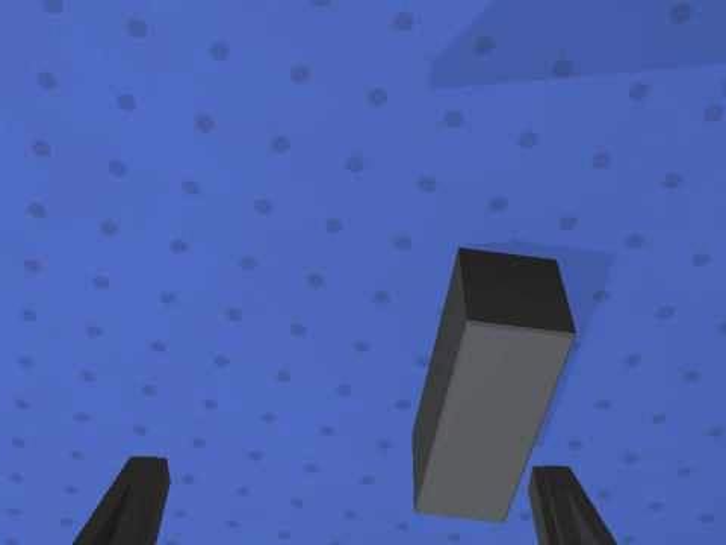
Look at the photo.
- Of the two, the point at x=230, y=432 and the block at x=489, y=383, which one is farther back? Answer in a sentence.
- In this photo, of the point at x=230, y=432 and the block at x=489, y=383, the more distant one is the point at x=230, y=432.
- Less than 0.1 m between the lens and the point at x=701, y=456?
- No
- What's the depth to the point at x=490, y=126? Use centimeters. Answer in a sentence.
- The distance from the camera to the point at x=490, y=126 is 18.8 cm.
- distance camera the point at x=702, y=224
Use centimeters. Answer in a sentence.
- The camera sees the point at x=702, y=224 at a depth of 20.2 cm.
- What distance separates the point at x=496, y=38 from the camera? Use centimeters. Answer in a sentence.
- The distance between the lens and the point at x=496, y=38 is 17.6 cm.
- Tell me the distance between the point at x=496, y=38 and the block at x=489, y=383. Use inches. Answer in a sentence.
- The point at x=496, y=38 and the block at x=489, y=383 sit about 3.0 in from each other.
